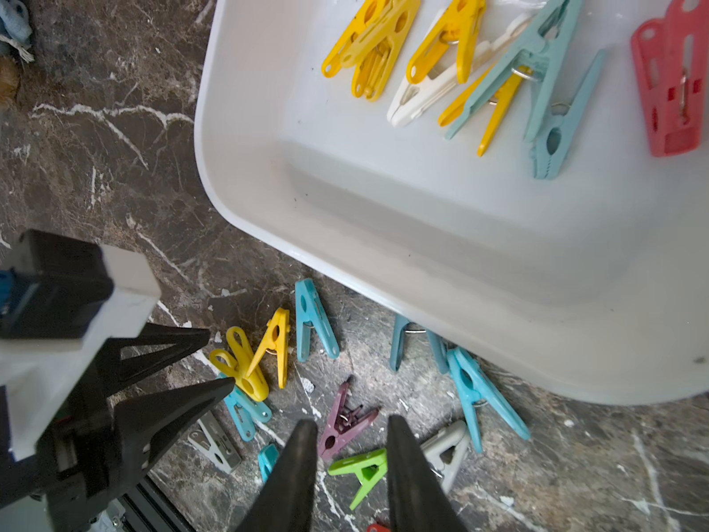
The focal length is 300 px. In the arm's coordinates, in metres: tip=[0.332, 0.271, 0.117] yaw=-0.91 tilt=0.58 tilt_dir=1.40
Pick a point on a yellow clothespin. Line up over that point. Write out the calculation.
Yellow clothespin: at (459, 25)
Spot straight below the gripper: (417, 342)
Offset right in the image ≈ 0.024 m
Offset up in the image ≈ 0.159 m
Image right, in the arm's axes = (cos(yaw), sin(yaw)) = (cos(-0.91), sin(-0.91)) = (0.614, -0.790)
Image up, in the arm's axes = (-sin(yaw), cos(yaw)) = (0.790, 0.614)
Move = offset right × image right + offset up × image up = 0.024 × (0.614, -0.790) + 0.159 × (0.790, 0.614) = (0.140, 0.079) m
New position = tip + move = (0.332, 0.271) + (0.140, 0.079) = (0.472, 0.350) m
Distance to move = √(0.140² + 0.079²) = 0.161 m
Lined up already (within 0.02 m)? 0.161 ≥ 0.02, so no
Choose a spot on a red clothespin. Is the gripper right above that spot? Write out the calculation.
Red clothespin: at (671, 41)
Spot straight below the gripper: (417, 342)
Offset right in the image ≈ 0.102 m
Offset up in the image ≈ 0.130 m
Image right, in the arm's axes = (cos(yaw), sin(yaw)) = (cos(-0.91), sin(-0.91)) = (0.614, -0.790)
Image up, in the arm's axes = (-sin(yaw), cos(yaw)) = (0.790, 0.614)
Move = offset right × image right + offset up × image up = 0.102 × (0.614, -0.790) + 0.130 × (0.790, 0.614) = (0.165, -0.001) m
New position = tip + move = (0.332, 0.271) + (0.165, -0.001) = (0.497, 0.270) m
Distance to move = √(0.165² + (-0.001)²) = 0.165 m
Lined up (within 0.02 m)? 0.165 ≥ 0.02, so no
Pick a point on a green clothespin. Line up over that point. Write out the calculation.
Green clothespin: at (367, 466)
Spot straight below the gripper: (417, 342)
Offset right in the image ≈ -0.032 m
Offset up in the image ≈ -0.082 m
Image right, in the arm's axes = (cos(yaw), sin(yaw)) = (cos(-0.91), sin(-0.91)) = (0.614, -0.790)
Image up, in the arm's axes = (-sin(yaw), cos(yaw)) = (0.790, 0.614)
Move = offset right × image right + offset up × image up = -0.032 × (0.614, -0.790) + (-0.082) × (0.790, 0.614) = (-0.084, -0.025) m
New position = tip + move = (0.332, 0.271) + (-0.084, -0.025) = (0.248, 0.246) m
Distance to move = √((-0.084)² + (-0.025)²) = 0.088 m
Lined up already (within 0.02 m)? 0.088 ≥ 0.02, so no
